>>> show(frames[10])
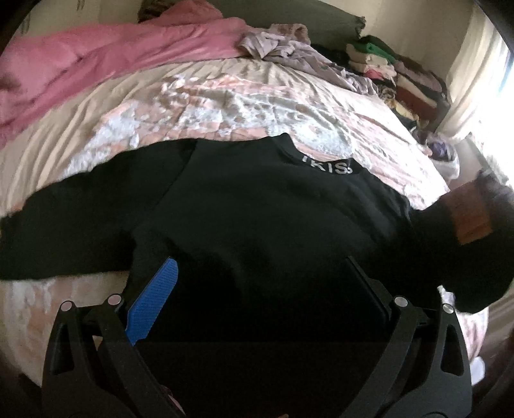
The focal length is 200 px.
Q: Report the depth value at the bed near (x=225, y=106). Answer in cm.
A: about 33.8cm
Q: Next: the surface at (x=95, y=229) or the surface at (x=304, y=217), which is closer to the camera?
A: the surface at (x=95, y=229)
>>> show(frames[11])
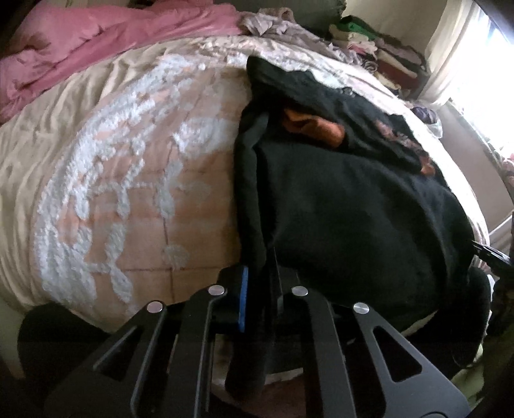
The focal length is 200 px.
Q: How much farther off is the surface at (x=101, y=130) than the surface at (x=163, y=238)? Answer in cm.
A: about 3.5cm
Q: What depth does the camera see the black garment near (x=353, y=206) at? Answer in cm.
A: about 15.9cm
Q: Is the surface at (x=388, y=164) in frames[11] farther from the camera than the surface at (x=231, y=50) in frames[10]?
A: no
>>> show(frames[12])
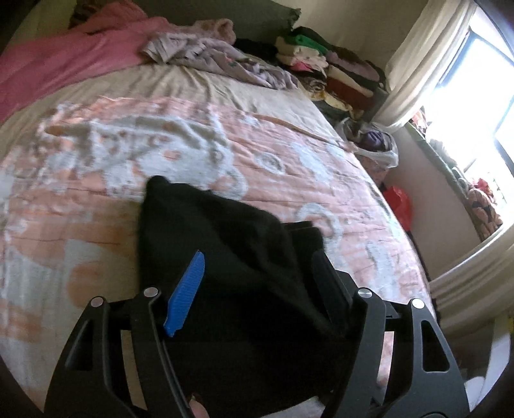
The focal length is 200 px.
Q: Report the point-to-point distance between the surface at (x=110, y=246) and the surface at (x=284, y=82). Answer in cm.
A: about 88.1cm
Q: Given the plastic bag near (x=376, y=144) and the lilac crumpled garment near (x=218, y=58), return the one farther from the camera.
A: the plastic bag
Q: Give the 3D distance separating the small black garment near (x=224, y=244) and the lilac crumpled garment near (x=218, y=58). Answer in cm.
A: about 78.2cm
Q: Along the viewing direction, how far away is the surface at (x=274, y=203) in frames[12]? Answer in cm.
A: about 31.6cm
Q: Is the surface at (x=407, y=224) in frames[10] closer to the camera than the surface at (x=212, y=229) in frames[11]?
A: no
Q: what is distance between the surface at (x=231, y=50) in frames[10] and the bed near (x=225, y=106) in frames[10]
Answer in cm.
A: about 53.8cm
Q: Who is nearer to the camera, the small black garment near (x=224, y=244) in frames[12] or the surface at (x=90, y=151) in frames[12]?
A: the small black garment near (x=224, y=244) in frames[12]
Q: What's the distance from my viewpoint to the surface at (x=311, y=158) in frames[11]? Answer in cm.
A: about 17.2cm
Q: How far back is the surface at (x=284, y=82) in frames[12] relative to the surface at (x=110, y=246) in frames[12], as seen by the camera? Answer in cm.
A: about 58.3cm
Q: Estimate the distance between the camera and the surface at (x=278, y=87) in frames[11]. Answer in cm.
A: about 22.3cm
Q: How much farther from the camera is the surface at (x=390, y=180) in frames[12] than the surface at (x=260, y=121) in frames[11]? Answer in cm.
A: 123.3cm
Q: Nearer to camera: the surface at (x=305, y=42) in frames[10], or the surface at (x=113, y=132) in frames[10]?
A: the surface at (x=113, y=132) in frames[10]
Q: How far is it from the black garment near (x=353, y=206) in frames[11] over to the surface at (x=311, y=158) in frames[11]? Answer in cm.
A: about 5.7cm
